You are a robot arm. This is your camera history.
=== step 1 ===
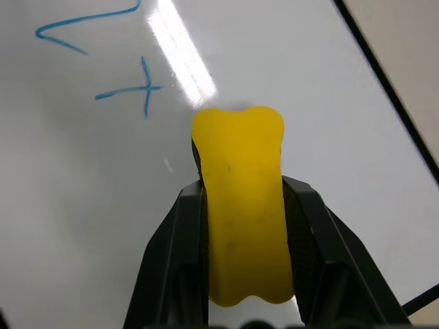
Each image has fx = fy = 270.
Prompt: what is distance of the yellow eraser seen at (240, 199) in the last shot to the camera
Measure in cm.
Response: 8.5 centimetres

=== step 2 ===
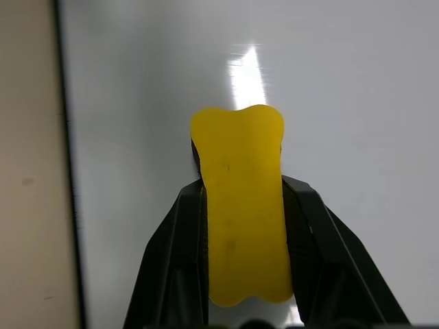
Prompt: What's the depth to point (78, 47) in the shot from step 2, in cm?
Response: 12.7 centimetres

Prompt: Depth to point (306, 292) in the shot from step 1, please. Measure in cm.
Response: 6.9 centimetres

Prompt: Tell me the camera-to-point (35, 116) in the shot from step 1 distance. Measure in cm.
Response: 12.0 centimetres

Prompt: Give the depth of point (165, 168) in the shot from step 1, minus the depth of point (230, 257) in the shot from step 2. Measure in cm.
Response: 4.5 centimetres

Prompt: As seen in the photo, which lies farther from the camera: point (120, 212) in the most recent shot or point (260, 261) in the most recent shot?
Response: point (120, 212) in the most recent shot

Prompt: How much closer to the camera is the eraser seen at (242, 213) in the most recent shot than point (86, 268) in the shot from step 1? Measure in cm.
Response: 3.5 centimetres

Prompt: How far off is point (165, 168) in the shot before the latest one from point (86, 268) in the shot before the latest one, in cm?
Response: 5.6 centimetres

